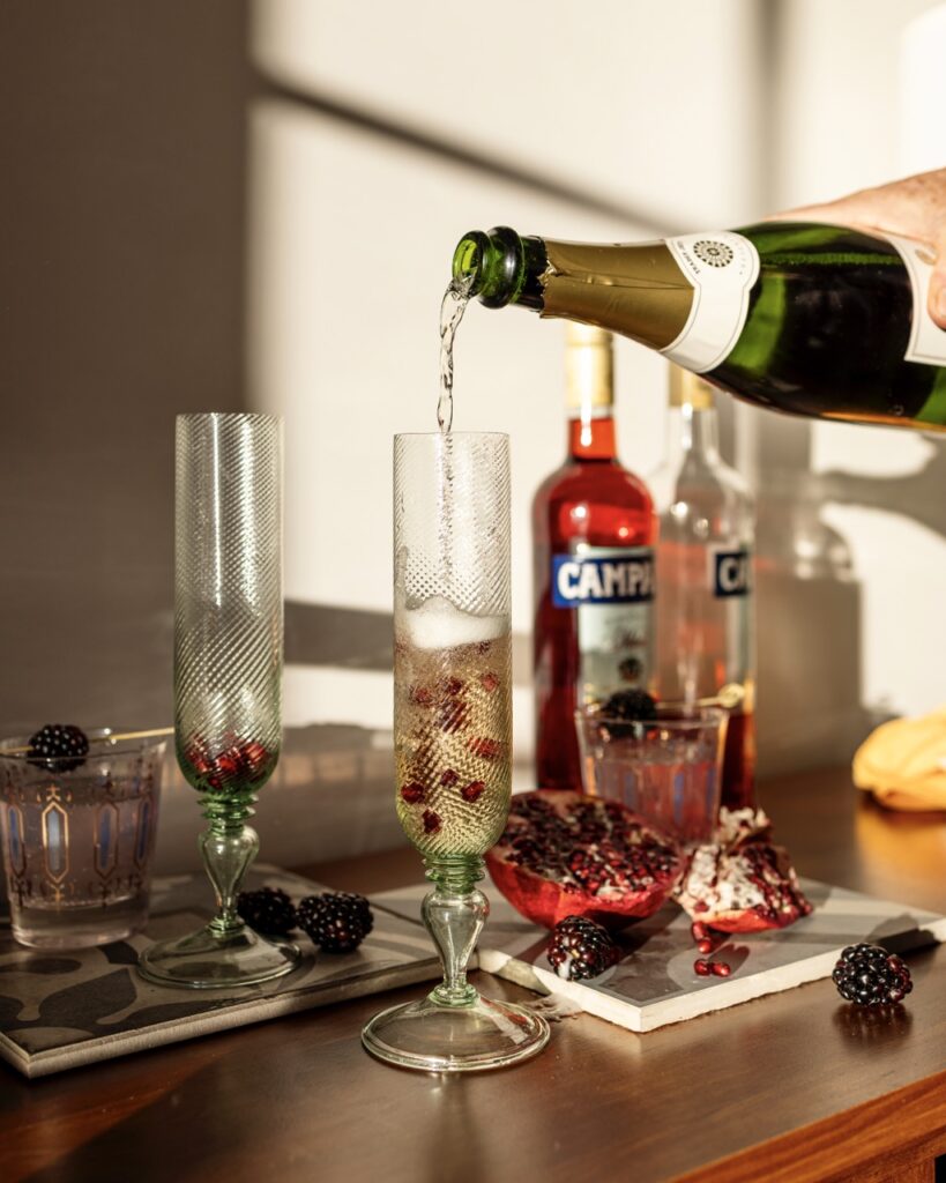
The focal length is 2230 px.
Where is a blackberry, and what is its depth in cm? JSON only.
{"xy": [870, 976], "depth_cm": 90.3}
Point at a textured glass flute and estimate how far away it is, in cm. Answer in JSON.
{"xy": [452, 735], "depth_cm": 85.4}
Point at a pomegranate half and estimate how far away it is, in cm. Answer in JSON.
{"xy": [581, 860], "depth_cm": 96.9}
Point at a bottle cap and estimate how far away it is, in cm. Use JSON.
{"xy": [588, 366], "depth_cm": 112.9}
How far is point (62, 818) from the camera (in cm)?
96.3
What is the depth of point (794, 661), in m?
1.41
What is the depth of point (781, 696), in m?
1.40
